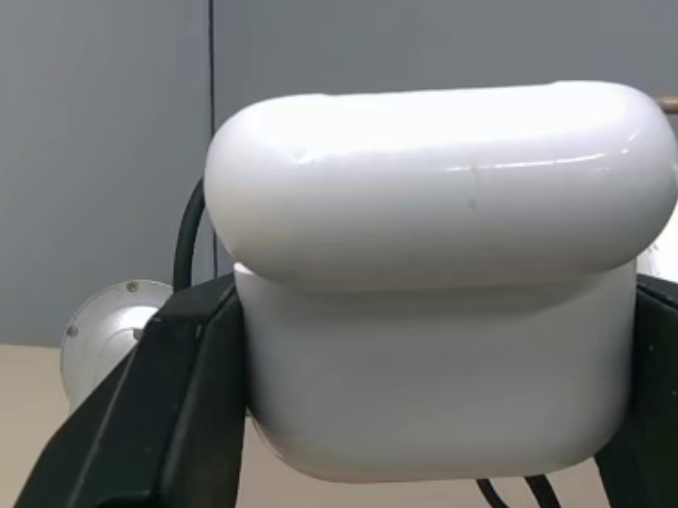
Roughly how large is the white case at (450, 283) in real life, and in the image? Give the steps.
Physical size ~ 4.6 cm
Opposite edges: (239, 294), (635, 274)
Apparent size = sqrt((635 - 239)**2 + (294 - 274)**2) = 397 px
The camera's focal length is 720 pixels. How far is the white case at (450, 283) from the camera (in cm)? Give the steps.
Distance from the camera = focal length * physical size / apparent size = 720 * 4.6 / 397 = 8.3 cm
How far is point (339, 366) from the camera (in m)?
0.09
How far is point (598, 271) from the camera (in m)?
0.08
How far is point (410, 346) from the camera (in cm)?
8.6
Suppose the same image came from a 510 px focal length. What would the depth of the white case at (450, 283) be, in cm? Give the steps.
Distance from the camera = focal length * physical size / apparent size = 510 * 4.6 / 397 = 5.9 cm
